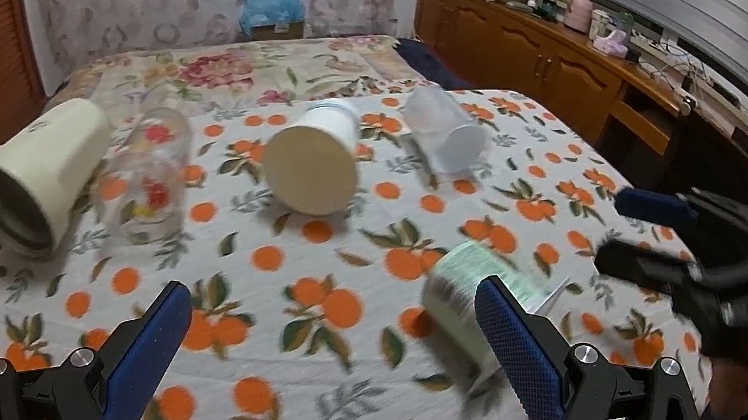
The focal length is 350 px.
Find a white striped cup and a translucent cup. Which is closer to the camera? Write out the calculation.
White striped cup: pixel (319, 160), depth ≈ 23.2 cm
Translucent cup: pixel (444, 132), depth ≈ 27.6 cm
Compare the depths: 23.2 < 27.6
Closer: white striped cup
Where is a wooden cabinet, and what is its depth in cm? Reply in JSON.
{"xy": [564, 64], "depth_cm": 117.8}
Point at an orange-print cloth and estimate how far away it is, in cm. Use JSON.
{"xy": [279, 297], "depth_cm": 20.4}
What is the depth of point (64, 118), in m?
0.222
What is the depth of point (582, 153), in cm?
36.1
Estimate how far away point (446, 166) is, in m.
0.306
